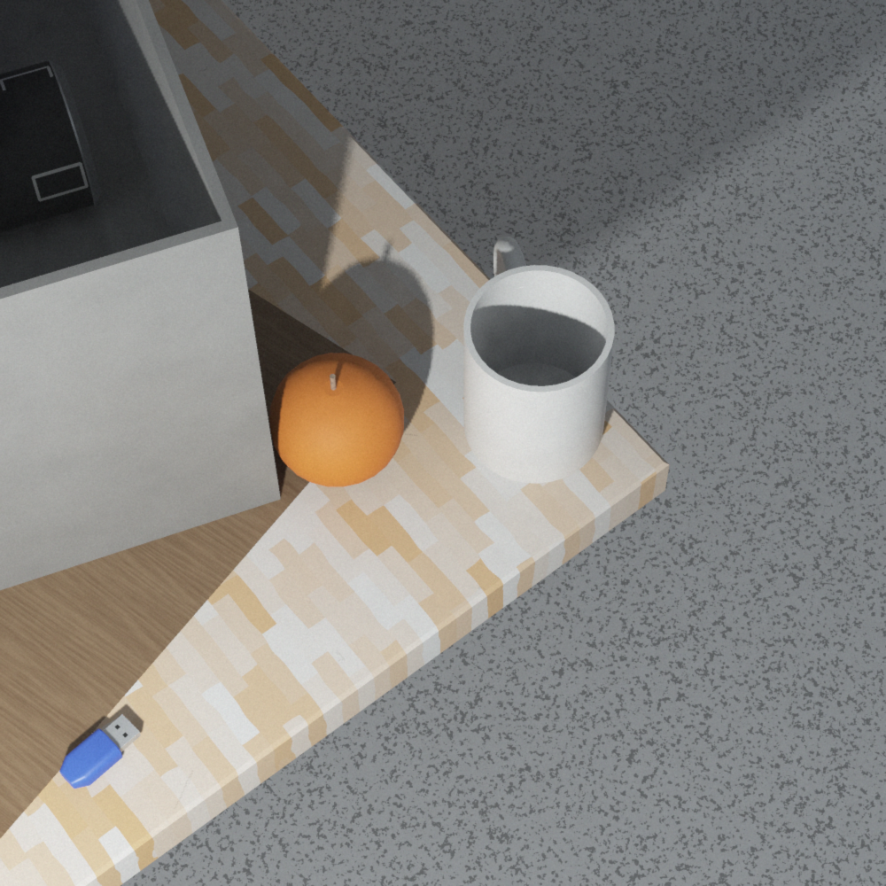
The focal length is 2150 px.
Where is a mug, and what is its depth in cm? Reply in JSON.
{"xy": [535, 349], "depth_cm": 103.2}
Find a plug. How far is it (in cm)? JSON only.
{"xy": [98, 753], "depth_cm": 93.8}
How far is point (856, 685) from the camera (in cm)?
190.5
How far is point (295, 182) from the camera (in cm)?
110.2
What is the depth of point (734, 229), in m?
2.15
